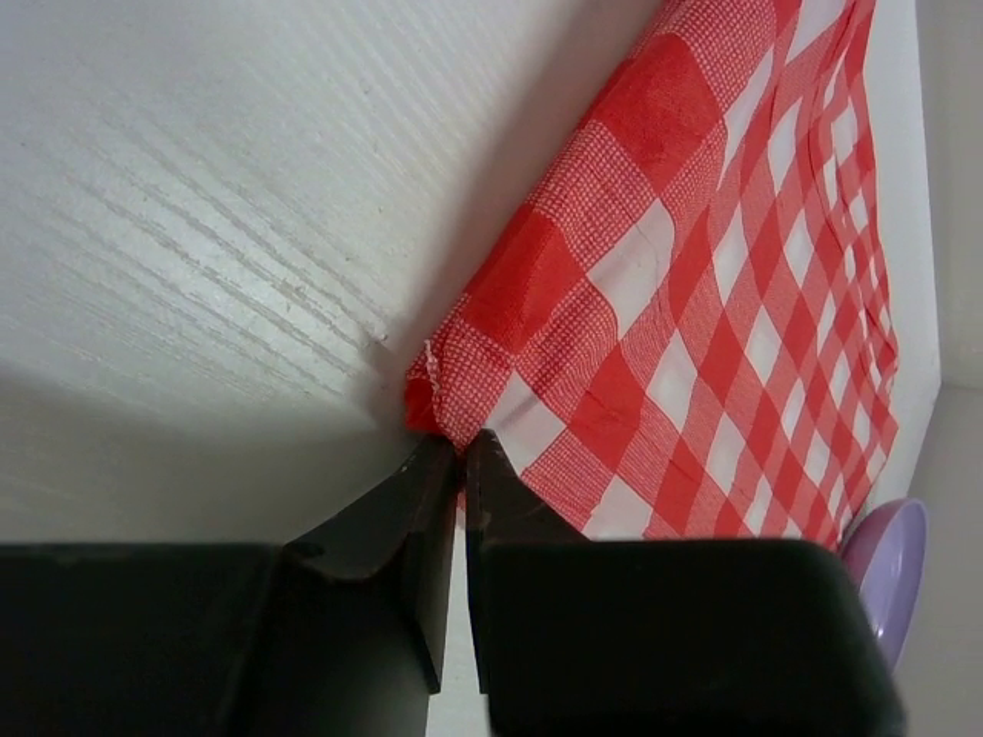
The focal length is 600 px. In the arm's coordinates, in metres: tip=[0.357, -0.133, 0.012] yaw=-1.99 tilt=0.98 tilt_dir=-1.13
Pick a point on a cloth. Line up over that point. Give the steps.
Cloth: at (691, 277)
Going straight down, the gripper lands at: (465, 440)
Gap right in the image ≈ 0.085 m
Gap up in the image ≈ 0.038 m
Image right, in the arm's axes = (cos(yaw), sin(yaw)) = (cos(-1.99), sin(-1.99)) = (-0.407, -0.913)
Image up, in the arm's axes = (-sin(yaw), cos(yaw)) = (0.913, -0.407)
Move = gap right × image right + gap up × image up = 0.085 × (-0.407, -0.913) + 0.038 × (0.913, -0.407) = (0.000, -0.093) m
Target = tip + move = (0.357, -0.133) + (0.000, -0.093) = (0.357, -0.226) m
Distance to move = √(0.000² + (-0.093)²) = 0.093 m
Already lined up (within 0.02 m)? 0.093 ≥ 0.02, so no
